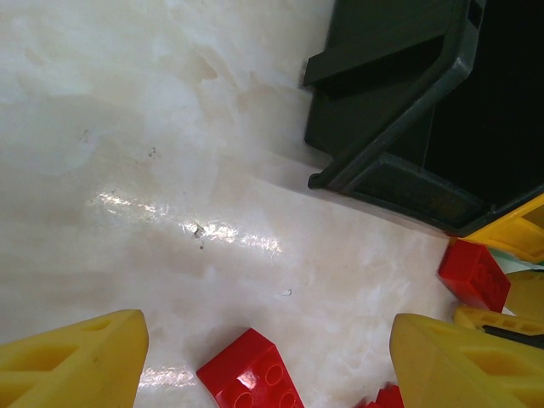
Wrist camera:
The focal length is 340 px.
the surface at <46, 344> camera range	7.1 centimetres
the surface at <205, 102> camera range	13.7 centimetres
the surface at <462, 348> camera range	7.0 centimetres
